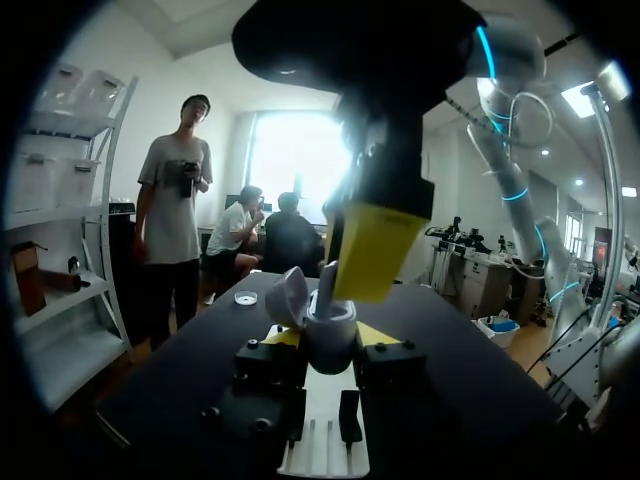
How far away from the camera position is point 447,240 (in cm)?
208.0

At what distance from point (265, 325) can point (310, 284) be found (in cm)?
30.3

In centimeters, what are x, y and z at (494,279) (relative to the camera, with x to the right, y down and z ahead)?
(141.5, 29.8, 138.3)

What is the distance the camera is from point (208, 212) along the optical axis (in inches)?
98.61

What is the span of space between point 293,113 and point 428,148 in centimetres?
215.2

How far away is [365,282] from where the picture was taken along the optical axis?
7.0 centimetres

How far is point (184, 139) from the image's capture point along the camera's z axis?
0.77 meters

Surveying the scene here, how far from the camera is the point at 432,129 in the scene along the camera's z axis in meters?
2.66

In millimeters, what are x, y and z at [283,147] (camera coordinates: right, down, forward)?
(-686, -1447, 2843)

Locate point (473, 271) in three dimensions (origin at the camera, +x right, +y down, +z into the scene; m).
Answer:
(1.324, 0.246, 1.602)

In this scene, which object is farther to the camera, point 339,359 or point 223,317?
point 223,317

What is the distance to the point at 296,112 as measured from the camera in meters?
2.75

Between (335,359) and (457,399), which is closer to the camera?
(335,359)

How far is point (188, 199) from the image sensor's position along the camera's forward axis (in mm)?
872

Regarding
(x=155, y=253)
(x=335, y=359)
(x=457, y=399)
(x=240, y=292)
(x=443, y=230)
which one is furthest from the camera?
(x=443, y=230)

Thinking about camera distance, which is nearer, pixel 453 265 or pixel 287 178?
pixel 453 265

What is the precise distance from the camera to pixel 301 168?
2881 mm

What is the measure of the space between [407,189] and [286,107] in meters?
3.37

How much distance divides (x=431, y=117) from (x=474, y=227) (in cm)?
166.1

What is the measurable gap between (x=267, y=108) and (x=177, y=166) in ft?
8.46

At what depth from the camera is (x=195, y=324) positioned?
348 mm

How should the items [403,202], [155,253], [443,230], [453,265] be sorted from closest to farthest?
[403,202], [155,253], [453,265], [443,230]

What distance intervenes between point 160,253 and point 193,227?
234 mm
